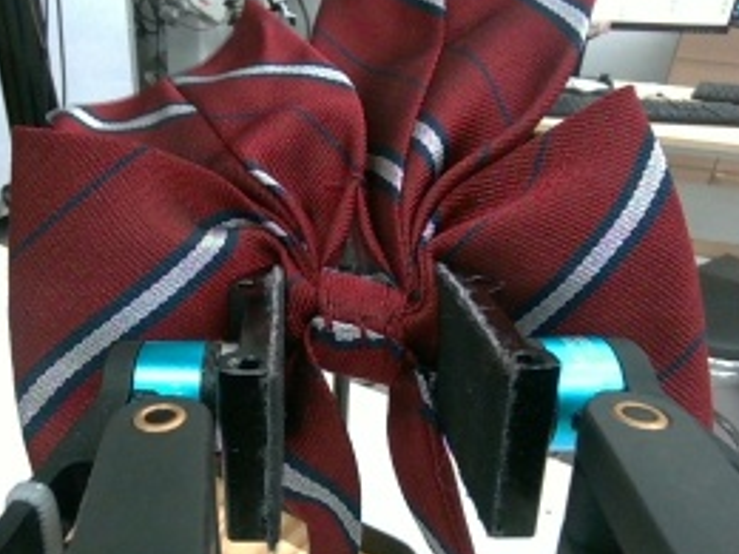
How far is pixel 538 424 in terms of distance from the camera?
0.073 metres

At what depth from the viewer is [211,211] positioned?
9.6cm

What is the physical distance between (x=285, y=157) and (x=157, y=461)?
0.056 meters

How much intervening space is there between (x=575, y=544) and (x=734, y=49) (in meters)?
2.383

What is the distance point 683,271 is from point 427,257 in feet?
0.120

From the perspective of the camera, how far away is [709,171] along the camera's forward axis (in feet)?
5.781

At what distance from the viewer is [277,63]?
10.4 centimetres

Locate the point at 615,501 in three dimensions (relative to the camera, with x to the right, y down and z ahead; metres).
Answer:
(0.024, 0.022, 0.063)

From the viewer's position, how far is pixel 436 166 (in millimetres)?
101

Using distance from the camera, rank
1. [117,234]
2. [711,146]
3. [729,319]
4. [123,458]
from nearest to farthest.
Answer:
[123,458], [117,234], [729,319], [711,146]

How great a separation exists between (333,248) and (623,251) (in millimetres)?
43

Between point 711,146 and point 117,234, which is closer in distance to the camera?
point 117,234

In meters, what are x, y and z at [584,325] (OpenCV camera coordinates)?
(0.031, 0.007, 0.096)

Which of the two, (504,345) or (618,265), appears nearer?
(504,345)

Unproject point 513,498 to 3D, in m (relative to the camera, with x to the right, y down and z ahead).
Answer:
(0.017, 0.027, 0.076)

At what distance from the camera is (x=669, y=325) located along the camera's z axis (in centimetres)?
9.5

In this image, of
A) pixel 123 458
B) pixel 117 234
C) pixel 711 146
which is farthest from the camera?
pixel 711 146

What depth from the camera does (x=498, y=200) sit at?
100 mm

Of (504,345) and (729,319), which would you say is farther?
(729,319)

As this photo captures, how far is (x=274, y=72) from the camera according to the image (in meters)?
0.104

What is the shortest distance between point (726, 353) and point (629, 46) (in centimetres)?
156.1

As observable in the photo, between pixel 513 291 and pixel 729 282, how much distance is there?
1.258 metres

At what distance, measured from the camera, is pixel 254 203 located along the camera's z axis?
9.9 cm
